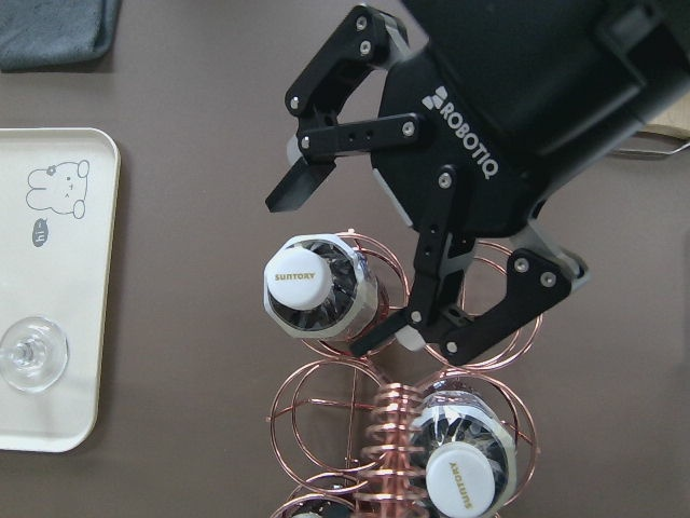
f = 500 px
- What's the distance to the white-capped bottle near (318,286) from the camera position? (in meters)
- 0.275 meters.
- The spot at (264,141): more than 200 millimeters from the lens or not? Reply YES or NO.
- YES.
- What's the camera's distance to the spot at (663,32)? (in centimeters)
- 13.2 centimeters.
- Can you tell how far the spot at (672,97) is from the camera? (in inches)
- 5.8 inches.
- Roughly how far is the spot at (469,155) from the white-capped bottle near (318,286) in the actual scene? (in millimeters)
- 125 millimeters.
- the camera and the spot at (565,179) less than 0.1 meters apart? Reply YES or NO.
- NO.
